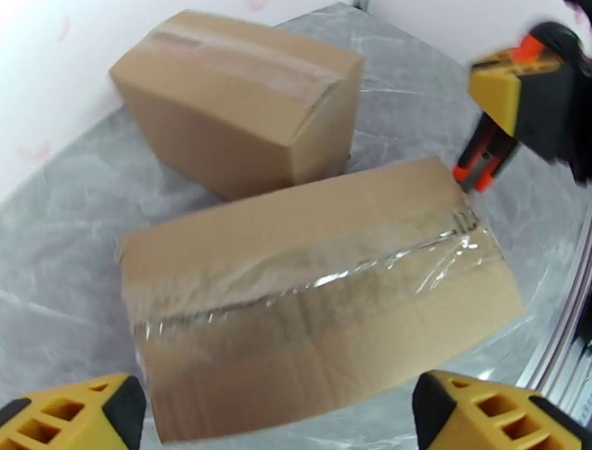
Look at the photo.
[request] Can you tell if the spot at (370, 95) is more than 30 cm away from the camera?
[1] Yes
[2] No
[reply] [1]
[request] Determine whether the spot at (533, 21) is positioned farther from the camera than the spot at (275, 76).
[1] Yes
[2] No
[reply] [1]
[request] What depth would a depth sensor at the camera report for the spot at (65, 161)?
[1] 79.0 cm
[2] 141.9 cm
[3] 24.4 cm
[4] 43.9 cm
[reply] [4]
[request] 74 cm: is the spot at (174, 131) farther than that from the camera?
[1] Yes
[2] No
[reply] [2]
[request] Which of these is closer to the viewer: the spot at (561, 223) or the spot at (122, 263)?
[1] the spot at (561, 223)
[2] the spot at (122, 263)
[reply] [2]
